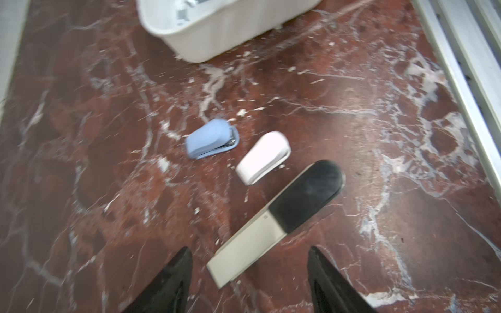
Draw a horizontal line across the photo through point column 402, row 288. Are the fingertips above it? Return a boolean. true
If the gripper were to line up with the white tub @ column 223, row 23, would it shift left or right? left
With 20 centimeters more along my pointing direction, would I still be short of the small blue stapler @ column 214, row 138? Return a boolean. false
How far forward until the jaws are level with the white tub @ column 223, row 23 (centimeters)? 18.5 centimeters
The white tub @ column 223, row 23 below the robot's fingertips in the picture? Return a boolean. false
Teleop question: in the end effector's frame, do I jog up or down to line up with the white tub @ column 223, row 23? up
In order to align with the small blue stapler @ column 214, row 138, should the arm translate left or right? left
